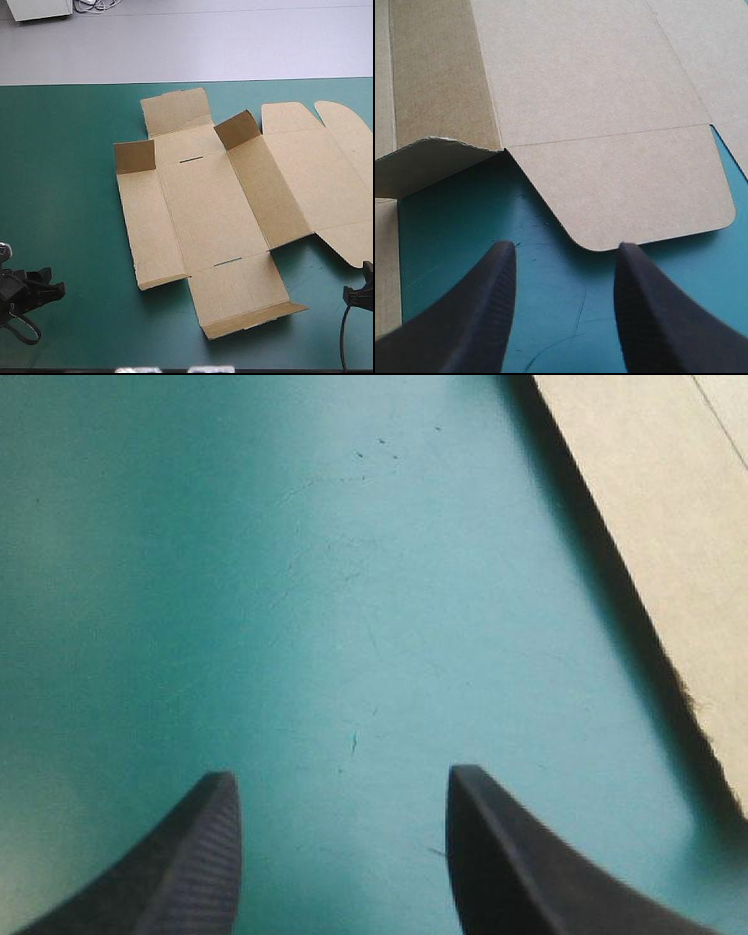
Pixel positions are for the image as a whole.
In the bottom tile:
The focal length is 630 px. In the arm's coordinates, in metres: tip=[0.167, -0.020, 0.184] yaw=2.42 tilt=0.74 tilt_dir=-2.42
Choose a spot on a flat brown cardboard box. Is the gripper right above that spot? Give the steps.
Flat brown cardboard box: at (673, 501)
Spot straight below the gripper: (305, 849)
Offset right in the picture ≈ 0.174 m
Offset up in the picture ≈ 0.155 m
Picture right, in the arm's axes = (cos(yaw), sin(yaw)) = (cos(2.42), sin(2.42)) = (-0.751, 0.661)
Picture up, in the arm's axes = (-sin(yaw), cos(yaw)) = (-0.661, -0.751)
Move = offset right × picture right + offset up × picture up = 0.174 × (-0.751, 0.661) + 0.155 × (-0.661, -0.751) = (-0.233, -0.001) m
Target = tip + move = (0.167, -0.020) + (-0.233, -0.001) = (-0.066, -0.021) m
Length of the move = √((-0.233)² + (-0.001)²) = 0.233 m
Lined up (within 0.02 m)? 0.233 ≥ 0.02, so no
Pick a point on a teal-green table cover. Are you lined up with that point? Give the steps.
Teal-green table cover: at (253, 565)
Spot straight below the gripper: (305, 849)
Offset right in the picture ≈ -0.021 m
Offset up in the picture ≈ 0.118 m
Picture right, in the arm's axes = (cos(yaw), sin(yaw)) = (cos(2.42), sin(2.42)) = (-0.751, 0.661)
Picture up, in the arm's axes = (-sin(yaw), cos(yaw)) = (-0.661, -0.751)
Move = offset right × picture right + offset up × picture up = -0.021 × (-0.751, 0.661) + 0.118 × (-0.661, -0.751) = (-0.062, -0.102) m
Target = tip + move = (0.167, -0.020) + (-0.062, -0.102) = (0.105, -0.122) m
Length of the move = √((-0.062)² + (-0.102)²) = 0.119 m
Lined up (within 0.02 m)? 0.119 ≥ 0.02, so no
